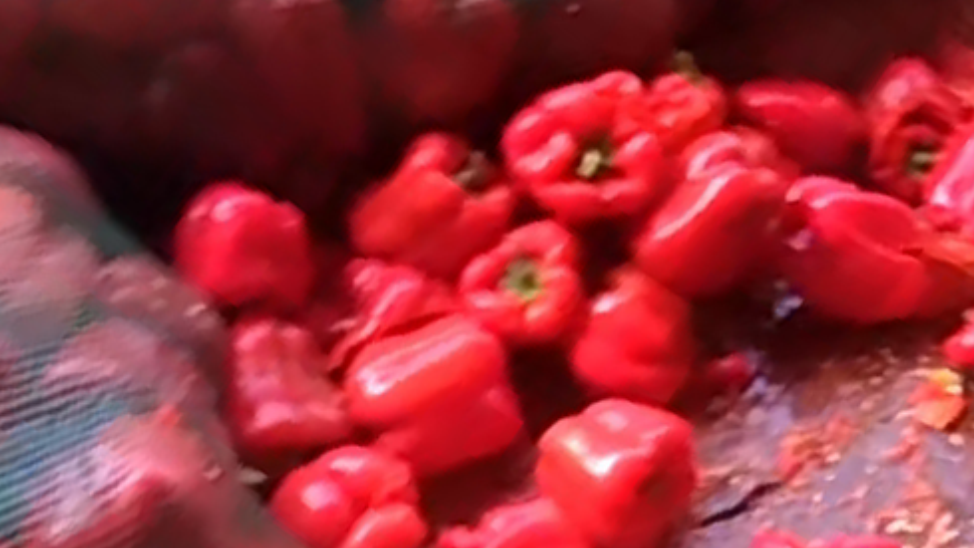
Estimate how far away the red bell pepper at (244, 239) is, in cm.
90.5
